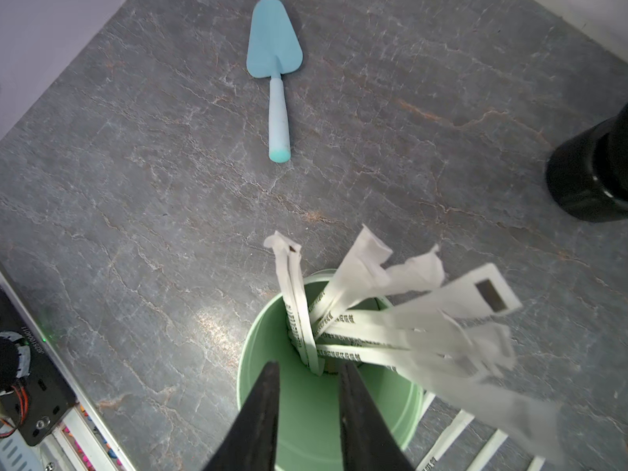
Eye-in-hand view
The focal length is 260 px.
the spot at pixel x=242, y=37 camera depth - 34.8 centimeters
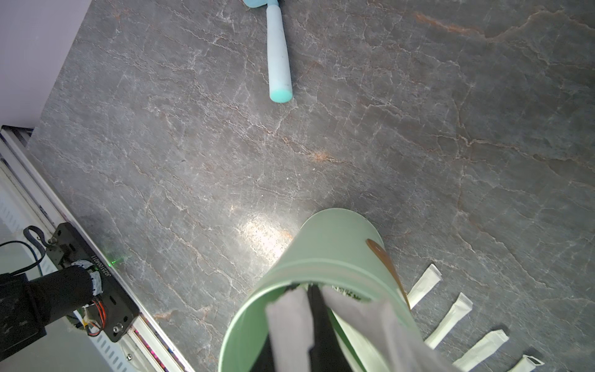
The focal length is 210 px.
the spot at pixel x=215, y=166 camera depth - 27.9 centimeters
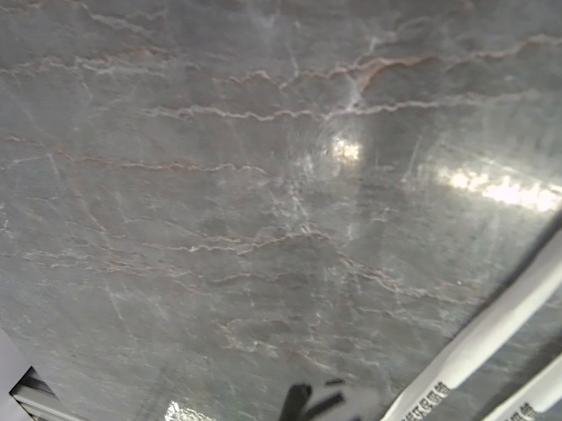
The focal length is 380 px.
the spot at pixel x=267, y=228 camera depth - 12.7 centimeters
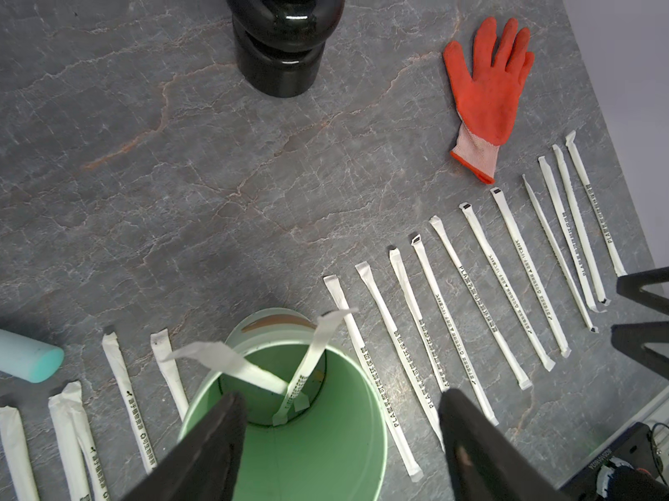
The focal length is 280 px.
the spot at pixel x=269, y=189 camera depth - 30.3 centimeters
